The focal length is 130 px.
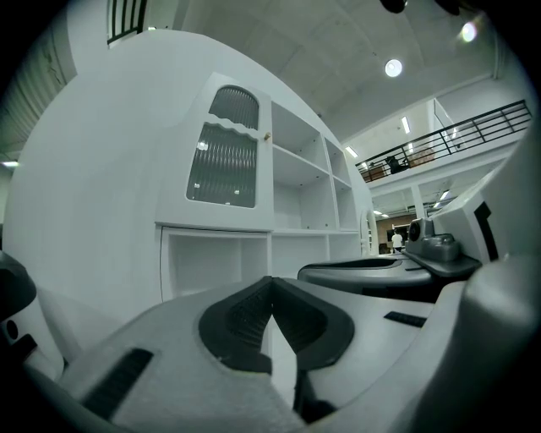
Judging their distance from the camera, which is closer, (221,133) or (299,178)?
(221,133)

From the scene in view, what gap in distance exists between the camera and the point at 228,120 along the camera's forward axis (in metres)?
0.341

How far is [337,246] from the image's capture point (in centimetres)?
89.0

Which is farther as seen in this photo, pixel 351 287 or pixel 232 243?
pixel 232 243

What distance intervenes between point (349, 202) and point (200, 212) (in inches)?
34.81

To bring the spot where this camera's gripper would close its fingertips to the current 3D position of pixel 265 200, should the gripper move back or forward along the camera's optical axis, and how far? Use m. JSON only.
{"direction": "forward", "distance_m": 0.255}

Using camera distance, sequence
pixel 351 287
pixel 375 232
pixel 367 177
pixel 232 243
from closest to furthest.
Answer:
1. pixel 351 287
2. pixel 232 243
3. pixel 375 232
4. pixel 367 177

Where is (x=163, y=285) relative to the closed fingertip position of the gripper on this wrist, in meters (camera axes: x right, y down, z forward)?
(-0.240, 0.099, 0.097)

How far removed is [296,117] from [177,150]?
64.8 cm

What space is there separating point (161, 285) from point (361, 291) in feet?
1.120

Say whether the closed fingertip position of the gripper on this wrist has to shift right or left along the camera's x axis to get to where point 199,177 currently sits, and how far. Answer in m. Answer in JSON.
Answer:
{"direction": "left", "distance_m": 0.183}

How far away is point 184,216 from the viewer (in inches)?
9.63

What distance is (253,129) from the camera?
0.388 m

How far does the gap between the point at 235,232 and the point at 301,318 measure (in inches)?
10.82

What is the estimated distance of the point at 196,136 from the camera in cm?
28.4

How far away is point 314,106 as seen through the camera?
3495mm

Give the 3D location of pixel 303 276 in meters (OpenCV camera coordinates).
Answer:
(0.027, 0.049, 0.095)

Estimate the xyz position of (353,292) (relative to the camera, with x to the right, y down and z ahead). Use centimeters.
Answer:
(5.1, 4.8, 6.4)

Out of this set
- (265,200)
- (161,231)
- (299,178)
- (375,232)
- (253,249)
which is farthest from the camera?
(375,232)

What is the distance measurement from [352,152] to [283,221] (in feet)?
17.342

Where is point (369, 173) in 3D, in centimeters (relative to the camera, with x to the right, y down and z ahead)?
(312.0, -130.7, 333.5)

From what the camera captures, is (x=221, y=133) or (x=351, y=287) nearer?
(x=351, y=287)

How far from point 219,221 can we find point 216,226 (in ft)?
0.044

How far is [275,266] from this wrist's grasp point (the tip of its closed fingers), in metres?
0.566

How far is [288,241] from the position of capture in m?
0.714

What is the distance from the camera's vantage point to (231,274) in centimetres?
49.8

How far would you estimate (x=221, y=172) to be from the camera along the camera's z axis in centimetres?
31.6
